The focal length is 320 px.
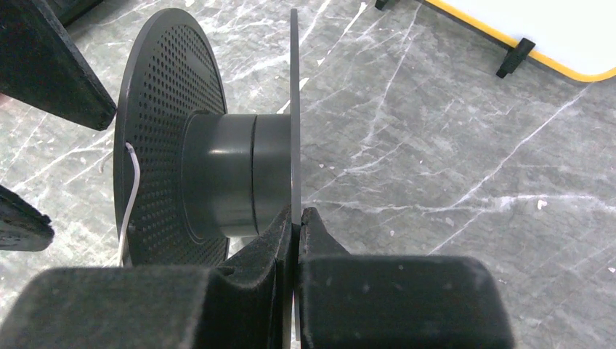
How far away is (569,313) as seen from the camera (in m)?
0.270

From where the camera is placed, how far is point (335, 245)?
0.308 ft

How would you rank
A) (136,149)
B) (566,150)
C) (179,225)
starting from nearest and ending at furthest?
1. (136,149)
2. (179,225)
3. (566,150)

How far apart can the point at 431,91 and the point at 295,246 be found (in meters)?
0.280

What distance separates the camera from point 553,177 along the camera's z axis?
29.7 cm

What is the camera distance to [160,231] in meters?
0.141

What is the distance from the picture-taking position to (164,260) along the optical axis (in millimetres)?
143

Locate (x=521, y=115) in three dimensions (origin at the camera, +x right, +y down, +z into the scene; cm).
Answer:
(20.9, -5.8, 31.3)

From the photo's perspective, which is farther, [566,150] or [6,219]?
[566,150]

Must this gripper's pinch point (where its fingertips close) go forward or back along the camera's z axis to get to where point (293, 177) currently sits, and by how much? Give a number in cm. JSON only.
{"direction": "back", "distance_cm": 3.1}

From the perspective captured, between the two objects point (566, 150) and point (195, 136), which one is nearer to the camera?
point (195, 136)

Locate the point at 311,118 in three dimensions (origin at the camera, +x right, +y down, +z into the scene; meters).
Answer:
(-0.002, -0.056, 0.329)

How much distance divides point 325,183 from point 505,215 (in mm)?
171

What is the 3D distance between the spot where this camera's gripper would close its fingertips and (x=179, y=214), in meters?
0.066

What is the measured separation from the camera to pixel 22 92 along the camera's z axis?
0.101 meters

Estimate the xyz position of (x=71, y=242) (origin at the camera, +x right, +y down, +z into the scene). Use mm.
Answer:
(-246, 71, 317)

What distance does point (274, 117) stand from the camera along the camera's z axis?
187 millimetres

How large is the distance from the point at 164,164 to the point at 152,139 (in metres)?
0.015

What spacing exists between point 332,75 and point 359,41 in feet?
0.164

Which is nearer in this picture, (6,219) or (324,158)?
(6,219)

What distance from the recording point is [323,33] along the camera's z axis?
1.154 ft

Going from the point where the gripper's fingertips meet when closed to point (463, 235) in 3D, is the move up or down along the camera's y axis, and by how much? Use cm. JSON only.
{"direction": "down", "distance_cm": 3.9}

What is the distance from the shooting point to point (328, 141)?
1.055ft

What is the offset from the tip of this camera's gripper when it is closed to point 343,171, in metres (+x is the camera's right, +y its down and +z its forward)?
(0.036, -0.020, 0.164)

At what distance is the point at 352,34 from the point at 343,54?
0.086ft

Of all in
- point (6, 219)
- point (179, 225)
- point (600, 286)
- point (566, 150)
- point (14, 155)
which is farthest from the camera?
point (14, 155)

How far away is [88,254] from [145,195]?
25.1 centimetres
